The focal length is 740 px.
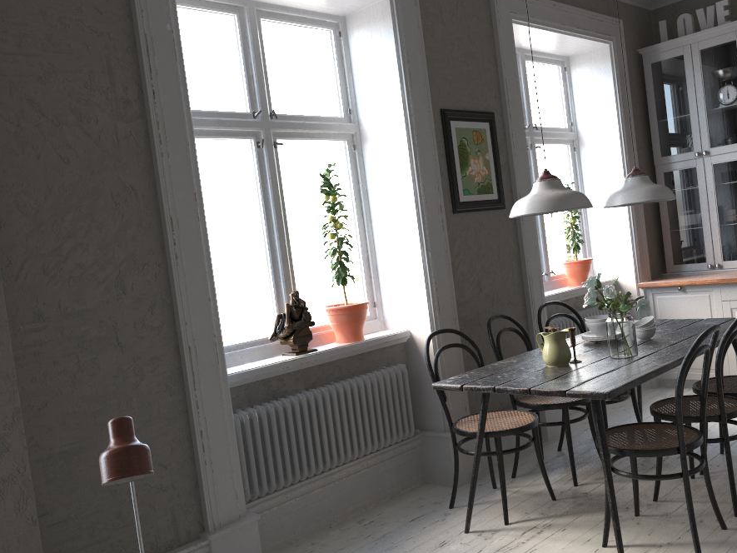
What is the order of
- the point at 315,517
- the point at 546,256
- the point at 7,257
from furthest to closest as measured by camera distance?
the point at 546,256, the point at 315,517, the point at 7,257

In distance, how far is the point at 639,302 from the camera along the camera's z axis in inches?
132

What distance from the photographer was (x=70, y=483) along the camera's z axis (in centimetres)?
273

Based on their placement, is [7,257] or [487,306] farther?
[487,306]

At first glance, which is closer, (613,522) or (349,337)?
(613,522)

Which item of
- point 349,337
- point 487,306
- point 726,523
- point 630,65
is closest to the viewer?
point 726,523

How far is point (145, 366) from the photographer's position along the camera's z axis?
2960mm

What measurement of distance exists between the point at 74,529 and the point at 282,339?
1378 millimetres

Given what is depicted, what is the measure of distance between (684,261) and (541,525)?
340cm

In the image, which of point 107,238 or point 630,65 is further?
point 630,65

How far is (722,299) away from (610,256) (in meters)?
0.95

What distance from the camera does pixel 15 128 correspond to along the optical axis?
105 inches

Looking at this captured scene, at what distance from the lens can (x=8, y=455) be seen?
2404 mm

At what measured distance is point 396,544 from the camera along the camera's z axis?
3459 mm

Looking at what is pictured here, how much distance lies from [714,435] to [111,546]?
3489mm

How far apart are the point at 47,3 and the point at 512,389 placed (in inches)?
93.9

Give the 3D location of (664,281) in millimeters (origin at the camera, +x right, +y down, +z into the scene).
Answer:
(2326, 36, 5738)

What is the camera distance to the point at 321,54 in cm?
902

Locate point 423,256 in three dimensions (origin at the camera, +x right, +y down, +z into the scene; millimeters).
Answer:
(309, -114, 4139)

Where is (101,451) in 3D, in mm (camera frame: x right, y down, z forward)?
(-1013, 665, 2814)

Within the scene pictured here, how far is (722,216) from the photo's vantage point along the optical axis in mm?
5779

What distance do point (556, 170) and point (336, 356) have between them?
957 cm

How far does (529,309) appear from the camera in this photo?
4796mm
